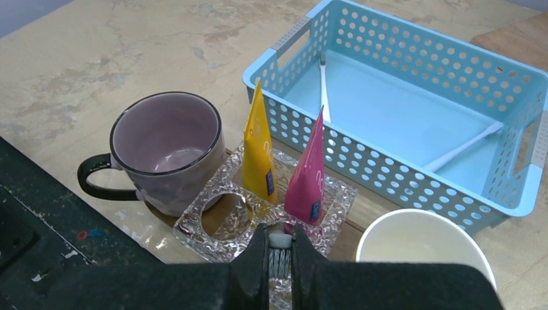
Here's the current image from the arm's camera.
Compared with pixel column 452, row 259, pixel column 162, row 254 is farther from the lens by 12.2 centimetres.
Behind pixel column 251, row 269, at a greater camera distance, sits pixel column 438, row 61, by 32.0 centimetres.
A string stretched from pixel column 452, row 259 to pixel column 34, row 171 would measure 44.0 centimetres.
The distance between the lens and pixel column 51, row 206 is 36.3 centimetres.
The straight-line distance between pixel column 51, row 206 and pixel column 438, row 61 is 49.7 centimetres.
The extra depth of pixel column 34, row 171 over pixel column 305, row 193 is 18.8 centimetres.
